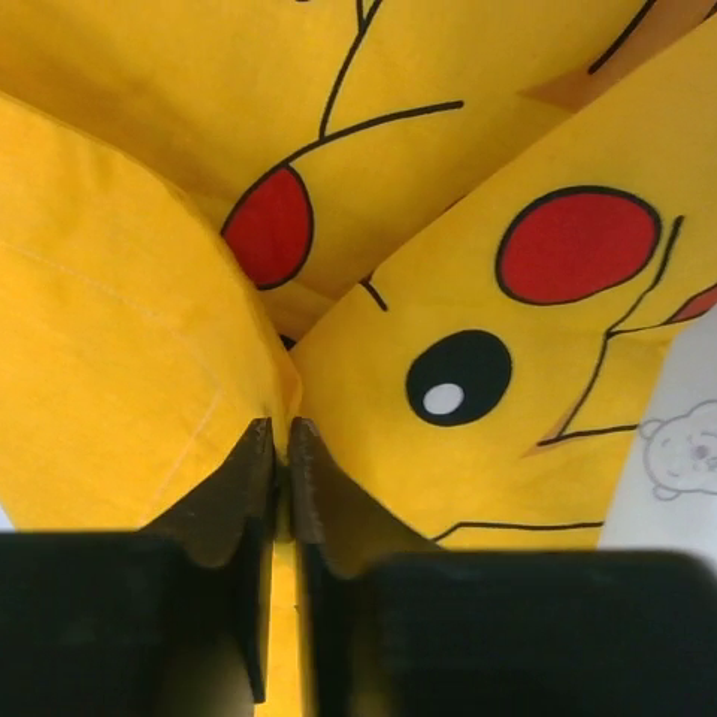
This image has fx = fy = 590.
I need to line up with the cloth near 91,374. How far sideways?
A) 66 mm to the right
B) 66 mm to the left

B) 66 mm to the left

How far is the cloth near 91,374 beyond where the jaws currently end, along the gripper axis?
A) 122 mm
B) 25 mm
C) 72 mm
D) 43 mm

D) 43 mm

